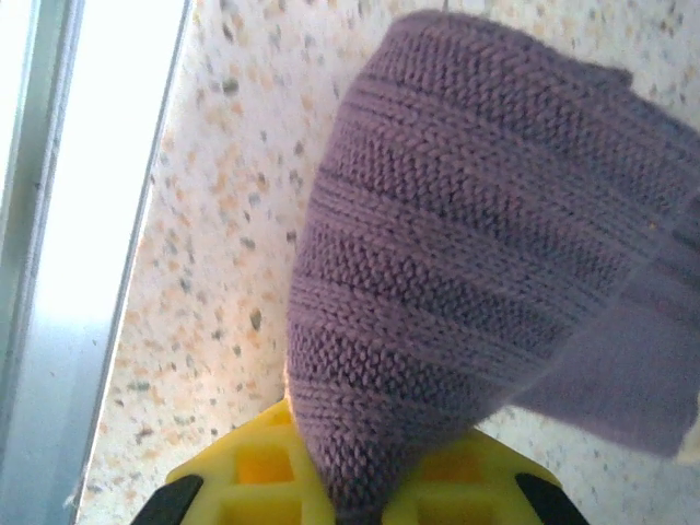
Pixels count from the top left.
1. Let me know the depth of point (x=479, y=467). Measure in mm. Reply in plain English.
The camera is 64 millimeters from point (x=479, y=467).
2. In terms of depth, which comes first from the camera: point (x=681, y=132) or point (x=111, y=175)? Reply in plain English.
Point (x=681, y=132) is closer.
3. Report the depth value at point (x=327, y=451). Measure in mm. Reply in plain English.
Depth: 60 millimeters.
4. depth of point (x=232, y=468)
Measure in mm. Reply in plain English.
It's 65 millimeters away.
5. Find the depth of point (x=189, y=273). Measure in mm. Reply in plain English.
I'd estimate 100 millimeters.
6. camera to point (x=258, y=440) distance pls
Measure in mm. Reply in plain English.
It's 73 millimeters away.
